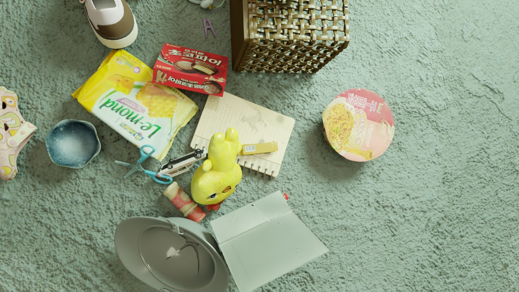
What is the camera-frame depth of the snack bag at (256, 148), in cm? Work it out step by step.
Edge pixels: (241, 150), (277, 146)
Physical size across the view ≈ 8.7 cm
Size in the image = sqrt((277 - 241)^2 + (150 - 146)^2) = 36 px
Focal length ≈ 370 px
Depth = focal length * physical size / size in the image = 370 * 8.7 / 36 = 89.4 cm
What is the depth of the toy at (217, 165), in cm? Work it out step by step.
Edge pixels: (236, 129), (200, 204)
Physical size across the view ≈ 18.4 cm
Size in the image = sqrt((236 - 200)^2 + (204 - 129)^2) = 83 px
Depth = focal length * physical size / size in the image = 370 * 18.4 / 83 = 82.0 cm
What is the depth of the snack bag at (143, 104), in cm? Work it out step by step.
Edge pixels: (94, 72), (177, 132)
Physical size across the view ≈ 23.3 cm
Size in the image = sqrt((177 - 94)^2 + (132 - 72)^2) = 102 px
Depth = focal length * physical size / size in the image = 370 * 23.3 / 102 = 84.5 cm
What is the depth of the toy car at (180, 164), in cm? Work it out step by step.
Edge pixels: (158, 172), (206, 151)
Physical size across the view ≈ 12.2 cm
Size in the image = sqrt((206 - 158)^2 + (172 - 151)^2) = 52 px
Depth = focal length * physical size / size in the image = 370 * 12.2 / 52 = 86.8 cm
